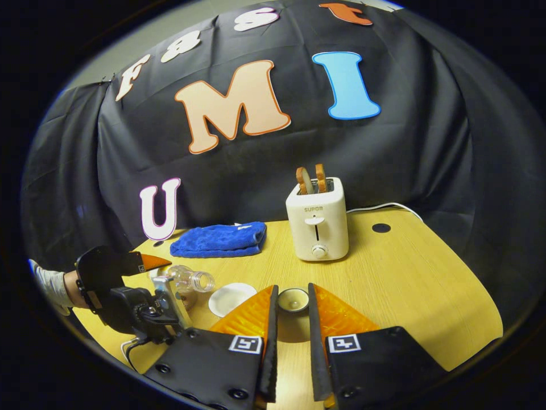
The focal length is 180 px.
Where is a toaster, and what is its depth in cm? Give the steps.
Location: (317, 209)
Edge pixels: (289, 223), (345, 216)
Span in pixels = √((345 - 289)² + (223 - 216)²) = 56 px
Actual span ≈ 11.5 cm
Distance from the camera = focal length × actual span / span in pixels = 180 × 11.5 / 56 = 37.0 cm
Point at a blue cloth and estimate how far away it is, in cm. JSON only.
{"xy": [218, 241], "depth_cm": 53.5}
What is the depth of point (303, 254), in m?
0.40
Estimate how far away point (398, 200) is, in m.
0.54
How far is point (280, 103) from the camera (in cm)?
48.5
